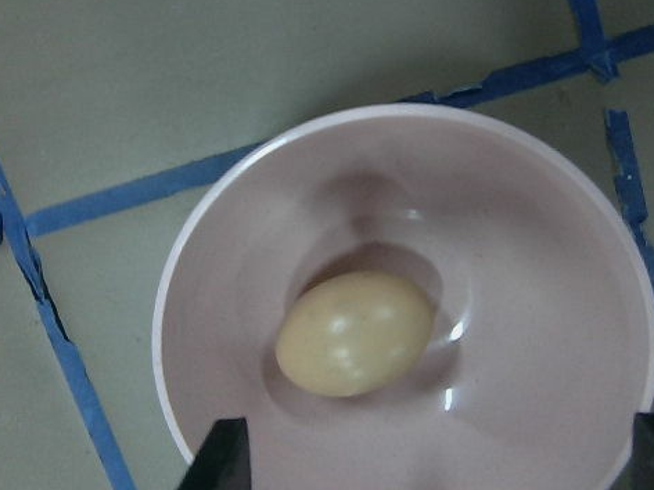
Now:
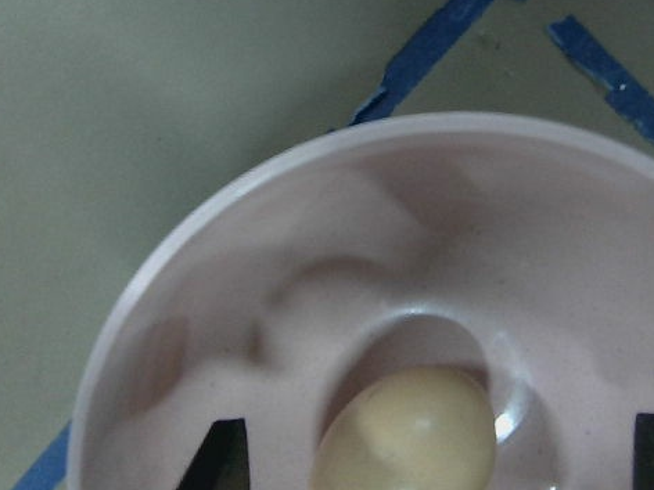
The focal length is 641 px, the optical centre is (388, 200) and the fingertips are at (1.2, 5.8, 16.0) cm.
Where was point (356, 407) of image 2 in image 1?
[345, 279]
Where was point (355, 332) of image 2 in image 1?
[368, 232]
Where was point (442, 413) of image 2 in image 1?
[402, 313]
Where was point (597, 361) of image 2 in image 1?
[510, 338]
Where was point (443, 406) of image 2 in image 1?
[404, 309]
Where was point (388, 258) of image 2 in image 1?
[419, 198]
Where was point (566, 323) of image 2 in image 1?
[505, 304]
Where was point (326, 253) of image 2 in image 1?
[383, 172]
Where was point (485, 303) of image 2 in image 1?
[461, 263]
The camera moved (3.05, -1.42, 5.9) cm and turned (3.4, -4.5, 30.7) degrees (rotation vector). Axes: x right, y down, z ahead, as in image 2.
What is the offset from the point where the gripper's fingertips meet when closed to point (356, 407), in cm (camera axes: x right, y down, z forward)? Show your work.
Match in image 1: (345, 279)
Lens distortion: small
Corrected for the turn = (345, 279) rotated by (-3.4, 4.5, -30.7) degrees = (450, 314)
Parallax in x = 450 − 356 = 94 px
Pixels from centre = 450 − 388 = 62 px
Depth = (focal length × move right − pixels from centre × move ahead) ÷ parallax = (641 × 3.05 − 62 × 5.9) ÷ 94 = (1955.05 − 365.8) ÷ 94 = 1589.25 ÷ 94 = 16.9 cm
Right of the camera = (x − centre x) × depth ÷ focal length = (356 − 388) × 16.9 ÷ 641 = -0.8 cm
Down from the camera = (y − centre y) × depth ÷ focal length = (407 − 200) × 16.9 ÷ 641 = 5.5 cm
From the fingertips = (right, down, depth) − fingertips = (-0.8, 5.5, 16.9) − (1.2, 5.8, 16.0) = (-2.0, -0.3, 0.9) cm
If I closed now, would that point be between the fingertips? maybe
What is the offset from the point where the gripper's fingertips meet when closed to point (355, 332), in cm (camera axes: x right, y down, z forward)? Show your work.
Match in image 1: (368, 232)
Lens distortion: small
Corrected for the turn = (368, 232) rotated by (-3.4, 4.5, -30.7) degrees = (445, 261)
Parallax in x = 445 − 355 = 90 px
Pixels from centre = 445 − 388 = 57 px
Depth = (focal length × move right − pixels from centre × move ahead) ÷ parallax = (641 × 3.05 − 57 × 5.9) ÷ 90 = (1955.05 − 336.3) ÷ 90 = 1618.75 ÷ 90 = 18.0 cm
Right of the camera = (x − centre x) × depth ÷ focal length = (355 − 388) × 18.0 ÷ 641 = -0.9 cm
Down from the camera = (y − centre y) × depth ÷ focal length = (332 − 200) × 18.0 ÷ 641 = 3.7 cm
From the fingertips = (right, down, depth) − fingertips = (-0.9, 3.7, 18.0) − (1.2, 5.8, 16.0) = (-2.1, -2.1, 2.0) cm
If I closed now, would that point be between the fingertips? no
